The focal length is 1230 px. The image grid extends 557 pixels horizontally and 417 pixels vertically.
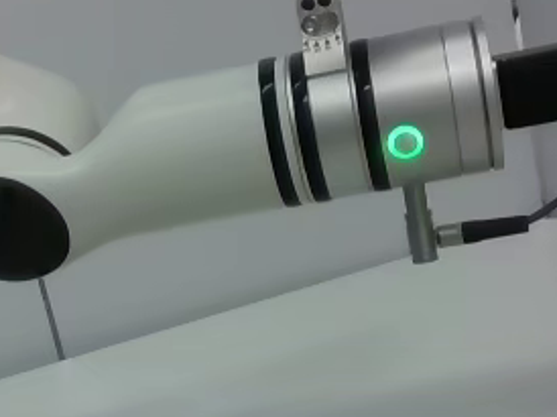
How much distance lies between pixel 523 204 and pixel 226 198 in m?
0.580

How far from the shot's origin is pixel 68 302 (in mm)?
901

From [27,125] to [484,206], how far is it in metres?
0.572

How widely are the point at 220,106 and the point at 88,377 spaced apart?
0.409 meters

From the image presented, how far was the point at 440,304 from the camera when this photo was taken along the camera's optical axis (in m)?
0.839

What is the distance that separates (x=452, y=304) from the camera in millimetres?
833

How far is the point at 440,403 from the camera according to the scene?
65.2 centimetres

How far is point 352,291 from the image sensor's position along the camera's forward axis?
0.914 m

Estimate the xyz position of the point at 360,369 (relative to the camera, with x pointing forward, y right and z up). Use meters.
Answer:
(0.736, 0.050, -0.096)

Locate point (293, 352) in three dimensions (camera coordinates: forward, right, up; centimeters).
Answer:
(79.5, 1.0, -9.4)

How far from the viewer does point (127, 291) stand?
2.999ft

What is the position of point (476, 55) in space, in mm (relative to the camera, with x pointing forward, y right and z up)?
(455, 71, 55)

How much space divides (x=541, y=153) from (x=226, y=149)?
58.0cm

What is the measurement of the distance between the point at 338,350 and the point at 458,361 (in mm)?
94

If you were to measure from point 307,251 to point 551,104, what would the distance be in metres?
0.508

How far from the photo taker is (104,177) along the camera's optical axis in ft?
1.553

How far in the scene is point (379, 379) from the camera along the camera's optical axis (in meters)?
0.708

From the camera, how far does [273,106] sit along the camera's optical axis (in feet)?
1.513
